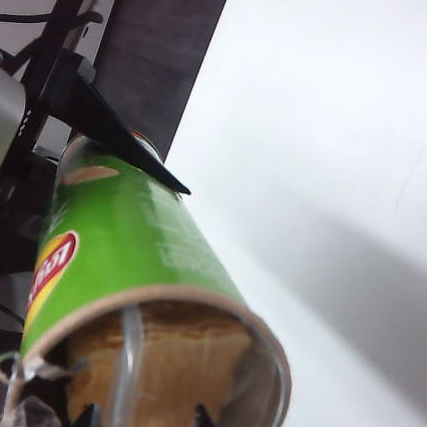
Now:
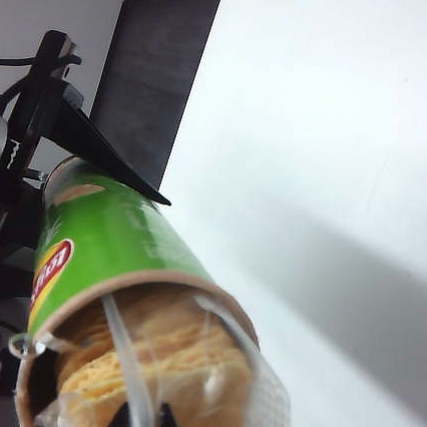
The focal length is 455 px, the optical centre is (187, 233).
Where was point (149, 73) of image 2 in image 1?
[149, 47]
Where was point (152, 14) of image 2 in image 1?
out of view
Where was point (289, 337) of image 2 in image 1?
[298, 337]
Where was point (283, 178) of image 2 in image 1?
[299, 169]
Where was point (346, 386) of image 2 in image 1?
[359, 394]
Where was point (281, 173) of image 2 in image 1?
[297, 163]
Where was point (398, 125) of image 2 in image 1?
out of view
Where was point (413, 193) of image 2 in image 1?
out of view
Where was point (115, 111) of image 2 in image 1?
[112, 85]
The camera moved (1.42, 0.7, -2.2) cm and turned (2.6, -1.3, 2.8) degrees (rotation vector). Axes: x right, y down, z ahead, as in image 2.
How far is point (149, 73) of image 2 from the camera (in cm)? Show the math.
Same point in image 1: (149, 47)
Lens distortion: small
Without the rotation = (149, 47) rotated by (-2.6, 1.3, -2.8) degrees = (152, 73)
Parallax in x = 152 − 149 = 3 px, too small to triangulate
Estimated depth ≈ 237.2 cm
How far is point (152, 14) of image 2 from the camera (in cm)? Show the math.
Same point in image 1: out of view, so can't triangulate
Estimated depth ≈ 248.8 cm
